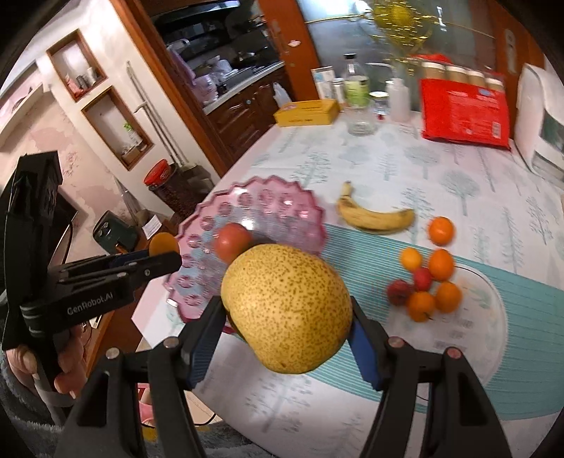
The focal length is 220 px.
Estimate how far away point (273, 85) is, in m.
1.536
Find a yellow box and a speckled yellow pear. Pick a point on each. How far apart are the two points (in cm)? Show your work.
Yellow box: pixel (312, 112), depth: about 54.3 cm
Speckled yellow pear: pixel (286, 301), depth: about 8.0 cm
Difference across the image: about 41.1 cm
Depth difference = 54.3 - 8.0 = 46.3 cm
Distance = sqrt(difference across the image^2 + depth difference^2) = sqrt(41.1^2 + 46.3^2) = 61.9 cm
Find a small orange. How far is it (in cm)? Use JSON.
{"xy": [441, 263], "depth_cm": 22.6}
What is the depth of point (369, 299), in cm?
27.2
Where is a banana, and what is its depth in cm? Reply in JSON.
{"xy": [365, 220], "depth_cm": 31.0}
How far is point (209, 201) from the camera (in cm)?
40.1
